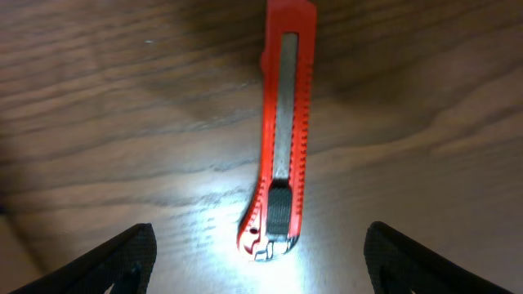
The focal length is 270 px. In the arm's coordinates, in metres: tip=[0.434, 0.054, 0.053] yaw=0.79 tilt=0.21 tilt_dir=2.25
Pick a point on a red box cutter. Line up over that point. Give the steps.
Red box cutter: pixel (271, 221)
Where the gripper would land: (257, 185)
Offset right in the image ≈ 0.008 m
Offset up in the image ≈ -0.021 m
Image right, in the arm's axes = (cos(yaw), sin(yaw)) = (cos(0.79), sin(0.79)) = (0.704, 0.710)
Image up, in the arm's axes = (-sin(yaw), cos(yaw)) = (-0.710, 0.704)
Move = offset right × image right + offset up × image up = 0.008 × (0.704, 0.710) + (-0.021) × (-0.710, 0.704) = (0.021, -0.009) m
Target = tip + move = (0.434, 0.054) + (0.021, -0.009) = (0.455, 0.045) m
Length of the move = √(0.021² + (-0.009)²) = 0.023 m
Lined up already (within 0.02 m)? 0.023 ≥ 0.02, so no
